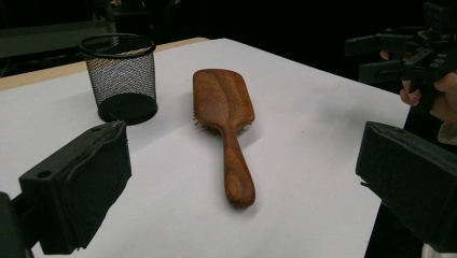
> need width of the brush handle near (x=240, y=190)
2.5 cm.
> Of the brush handle near (x=240, y=190) and the cup near (x=132, y=89), which is a longer way from the camera?
The cup.
> Find the distance between the cup near (x=132, y=89) and the brush handle near (x=240, y=190).
18.5 cm.
